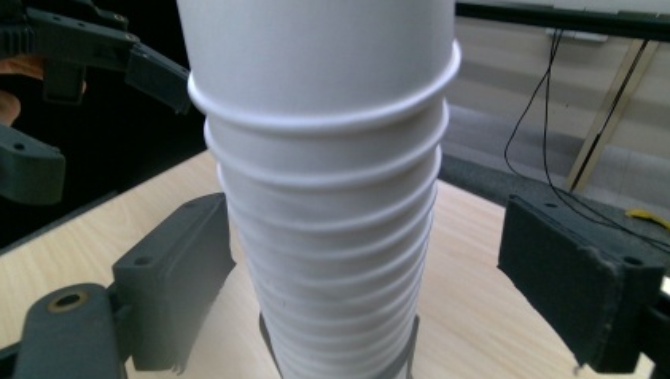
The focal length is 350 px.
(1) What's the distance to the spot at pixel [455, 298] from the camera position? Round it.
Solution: 36 centimetres
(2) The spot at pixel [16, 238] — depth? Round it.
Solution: 76 centimetres
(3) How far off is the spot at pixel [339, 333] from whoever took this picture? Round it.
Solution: 15 centimetres
